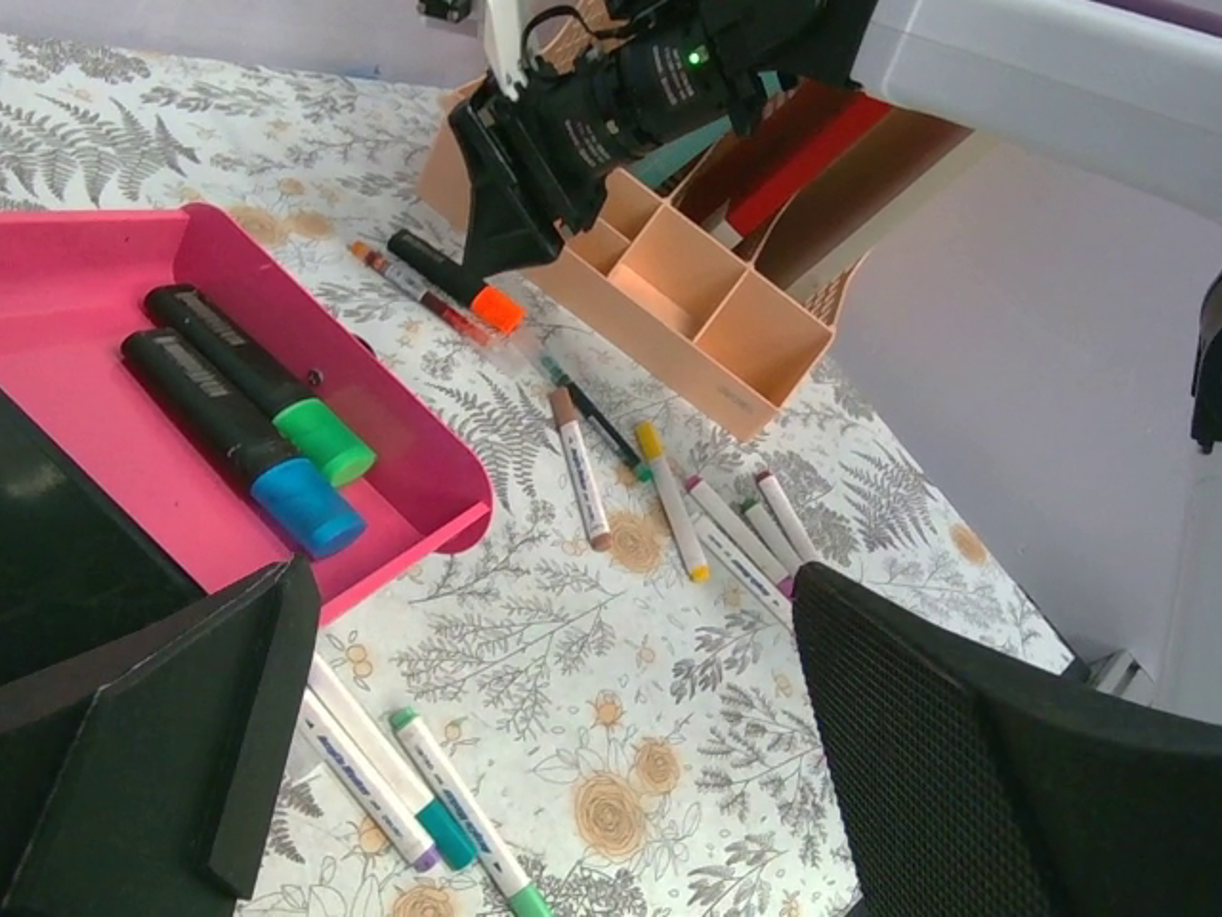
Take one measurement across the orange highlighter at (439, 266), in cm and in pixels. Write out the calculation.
Real span: about 10.8 cm
Edge pixels: (394, 233), (518, 325)
Span in the image = sqrt((518 - 394)^2 + (325 - 233)^2) = 154 px
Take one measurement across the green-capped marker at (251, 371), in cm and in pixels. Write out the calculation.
Real span: about 10.7 cm
Edge pixels: (160, 287), (363, 475)
Span in the image = sqrt((363 - 160)^2 + (475 - 287)^2) = 277 px
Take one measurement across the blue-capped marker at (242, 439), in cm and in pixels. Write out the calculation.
Real span: about 10.6 cm
Edge pixels: (140, 333), (344, 545)
Span in the image = sqrt((344 - 140)^2 + (545 - 333)^2) = 294 px
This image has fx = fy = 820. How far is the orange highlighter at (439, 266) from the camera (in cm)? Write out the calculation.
Depth = focal length * real span / span in the image = 820 * 10.8 / 154 = 57.5 cm
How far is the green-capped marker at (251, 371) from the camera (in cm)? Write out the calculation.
Depth = focal length * real span / span in the image = 820 * 10.7 / 277 = 31.7 cm
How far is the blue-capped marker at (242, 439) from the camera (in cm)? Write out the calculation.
Depth = focal length * real span / span in the image = 820 * 10.6 / 294 = 29.6 cm
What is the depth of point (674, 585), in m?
0.515
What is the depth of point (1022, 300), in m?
0.733
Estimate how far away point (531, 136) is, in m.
0.444
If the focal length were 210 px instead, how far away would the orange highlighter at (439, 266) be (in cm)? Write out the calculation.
Depth = focal length * real span / span in the image = 210 * 10.8 / 154 = 14.7 cm
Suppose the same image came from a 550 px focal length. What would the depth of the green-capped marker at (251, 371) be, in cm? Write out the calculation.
Depth = focal length * real span / span in the image = 550 * 10.7 / 277 = 21.2 cm
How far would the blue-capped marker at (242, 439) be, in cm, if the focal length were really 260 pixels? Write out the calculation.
Depth = focal length * real span / span in the image = 260 * 10.6 / 294 = 9.4 cm
